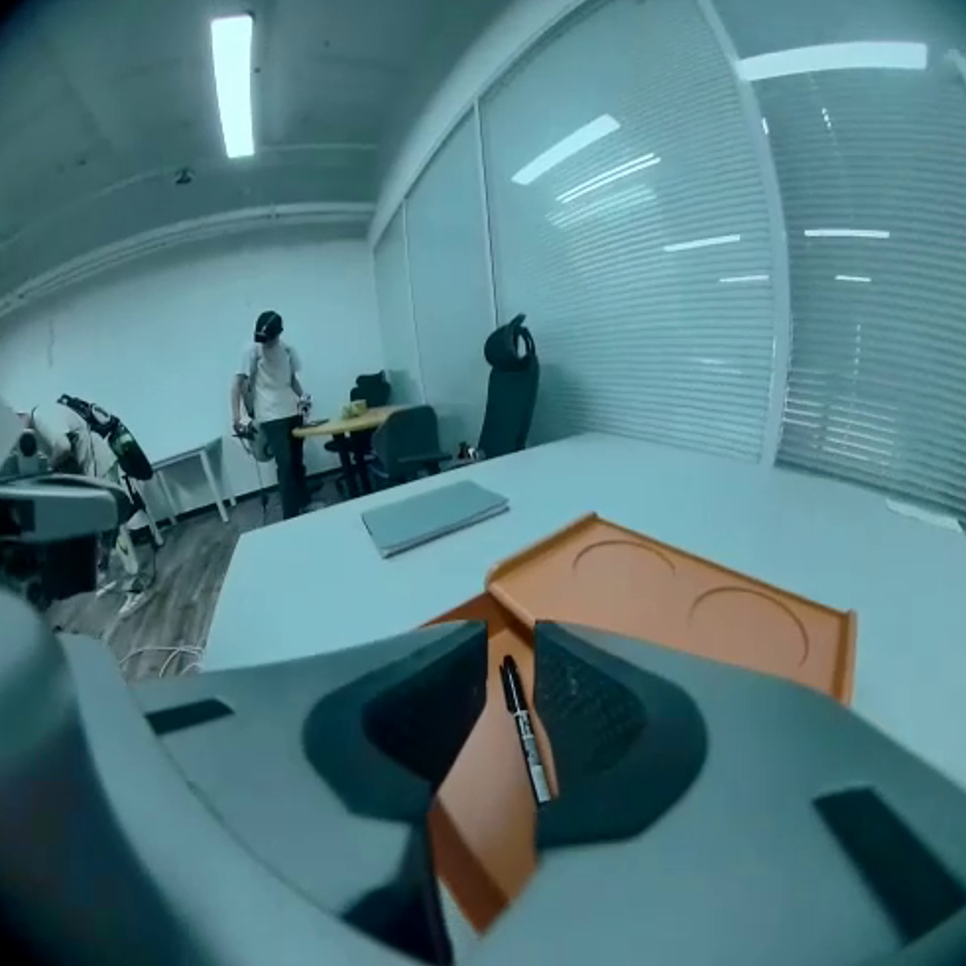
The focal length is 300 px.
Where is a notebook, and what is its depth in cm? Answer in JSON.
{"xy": [406, 524], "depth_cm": 45.0}
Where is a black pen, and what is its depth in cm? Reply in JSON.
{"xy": [514, 695], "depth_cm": 18.8}
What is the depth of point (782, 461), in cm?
55.3
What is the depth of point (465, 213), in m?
1.237
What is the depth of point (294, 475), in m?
2.162
